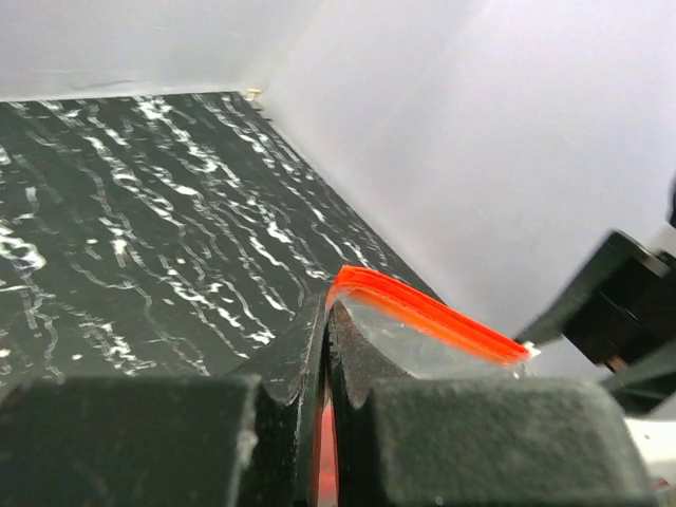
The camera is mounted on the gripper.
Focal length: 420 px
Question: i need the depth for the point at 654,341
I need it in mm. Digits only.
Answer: 305

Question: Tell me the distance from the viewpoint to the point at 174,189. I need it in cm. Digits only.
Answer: 52.8

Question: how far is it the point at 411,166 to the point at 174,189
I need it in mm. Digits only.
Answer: 450

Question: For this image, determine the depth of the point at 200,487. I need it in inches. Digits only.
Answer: 1.1

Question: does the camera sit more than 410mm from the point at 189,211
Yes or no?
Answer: yes

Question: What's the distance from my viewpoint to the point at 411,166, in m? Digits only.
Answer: 0.792

